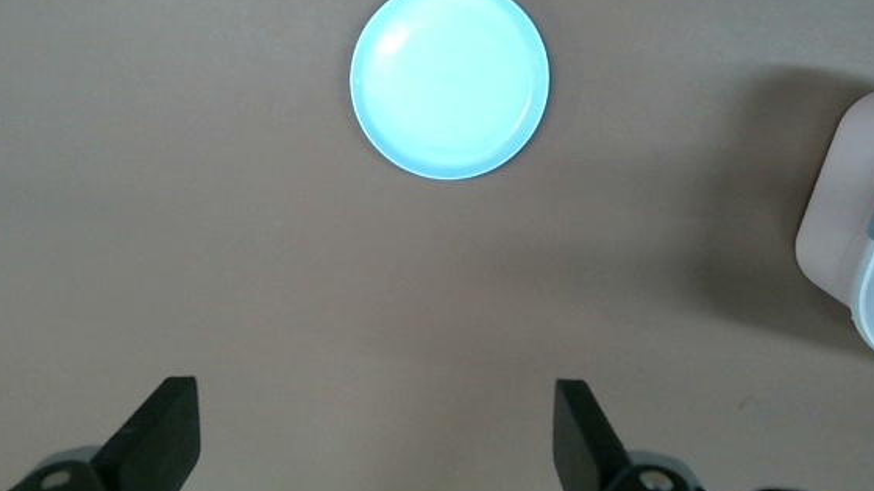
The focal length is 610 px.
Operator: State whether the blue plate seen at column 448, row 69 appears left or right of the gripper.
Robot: Right
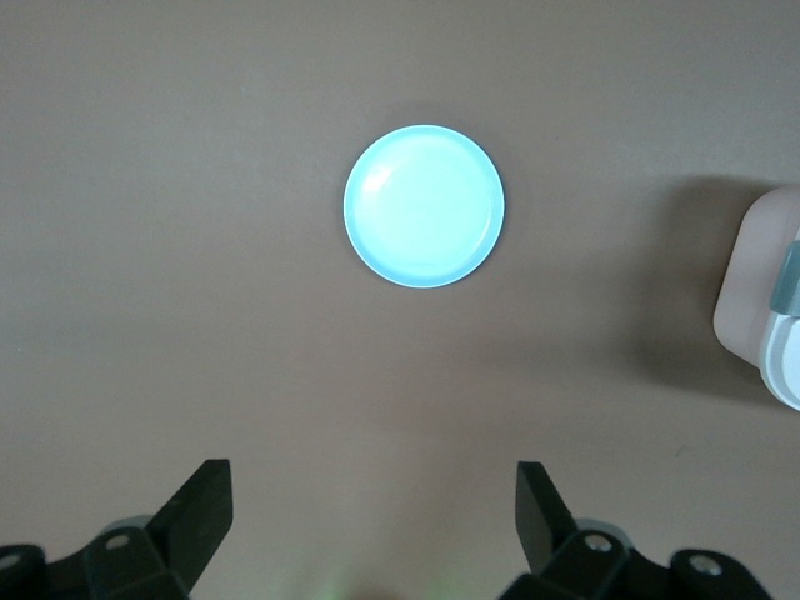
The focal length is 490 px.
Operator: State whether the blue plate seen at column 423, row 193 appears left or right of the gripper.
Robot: Right
